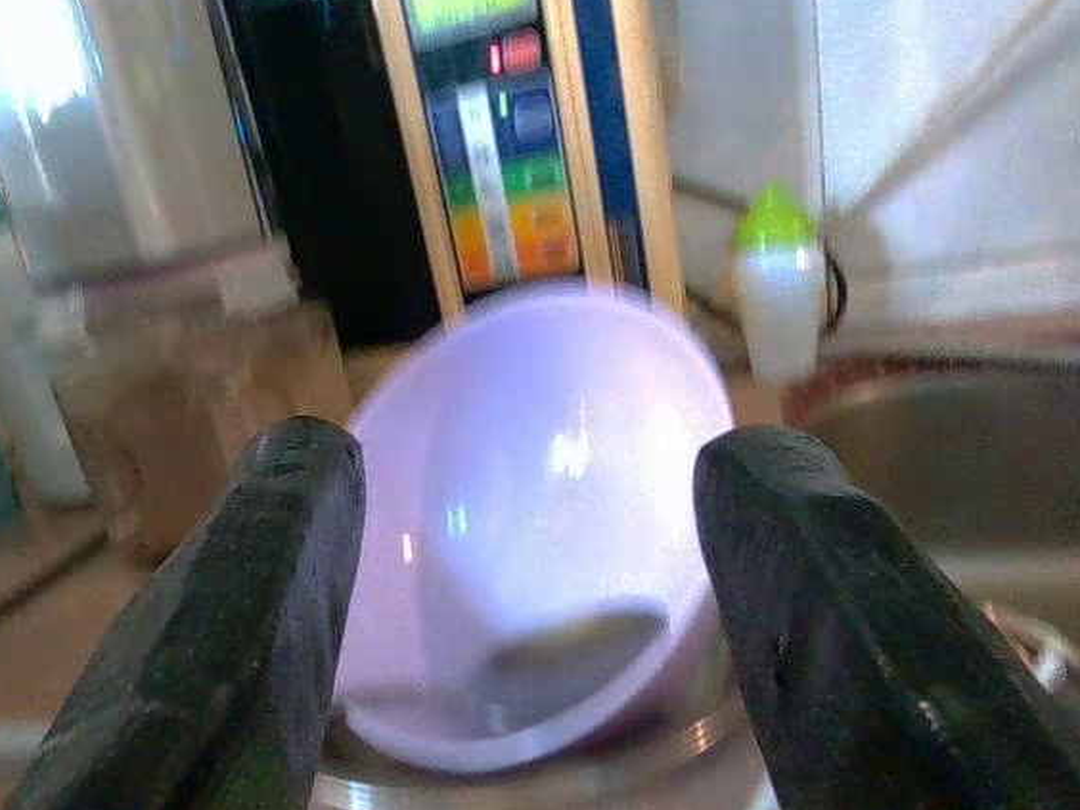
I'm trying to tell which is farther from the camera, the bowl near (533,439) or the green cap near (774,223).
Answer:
The green cap
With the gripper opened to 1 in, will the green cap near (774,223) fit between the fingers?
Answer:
No
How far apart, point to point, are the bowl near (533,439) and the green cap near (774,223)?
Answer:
~25.2 cm
